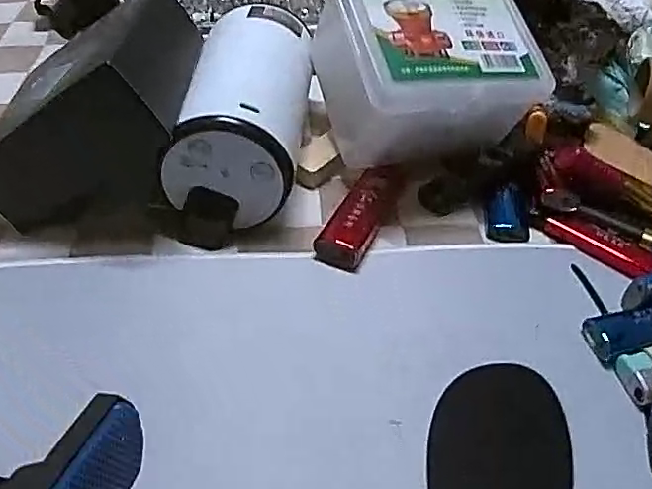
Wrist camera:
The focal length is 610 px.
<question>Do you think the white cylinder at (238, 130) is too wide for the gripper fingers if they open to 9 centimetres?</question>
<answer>no</answer>
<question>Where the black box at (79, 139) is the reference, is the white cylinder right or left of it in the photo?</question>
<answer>right</answer>
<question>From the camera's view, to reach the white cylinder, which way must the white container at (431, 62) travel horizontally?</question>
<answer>left</answer>
